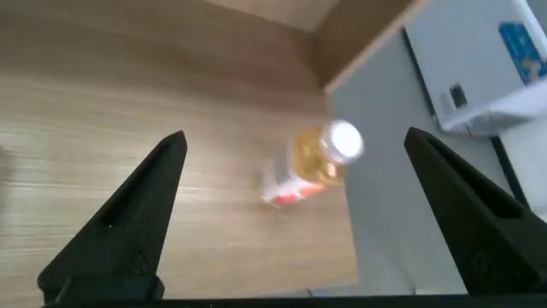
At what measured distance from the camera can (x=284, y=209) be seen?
39.8 centimetres

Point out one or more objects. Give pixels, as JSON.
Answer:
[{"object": "orange bottle", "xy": [312, 163]}, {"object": "table", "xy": [128, 85]}]

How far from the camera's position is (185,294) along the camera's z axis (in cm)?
30.7
